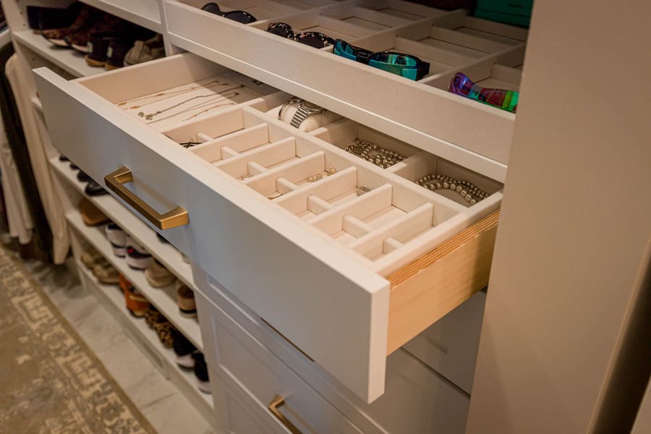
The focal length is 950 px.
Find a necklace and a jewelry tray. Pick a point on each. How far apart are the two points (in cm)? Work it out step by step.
Necklace: at (172, 92), depth ≈ 153.5 cm
Jewelry tray: at (304, 158), depth ≈ 127.6 cm
Offset in the image plane ≈ 25.1 cm
Depth offset = 153.5 - 127.6 = 25.9 cm
Distance = √(offset in the image plane² + depth offset²) = √(25.1² + 25.9²) = 36.1 cm
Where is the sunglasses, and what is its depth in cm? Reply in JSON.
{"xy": [385, 60], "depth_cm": 130.6}
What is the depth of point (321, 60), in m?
1.282
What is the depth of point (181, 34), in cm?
151.4
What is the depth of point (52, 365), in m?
2.139
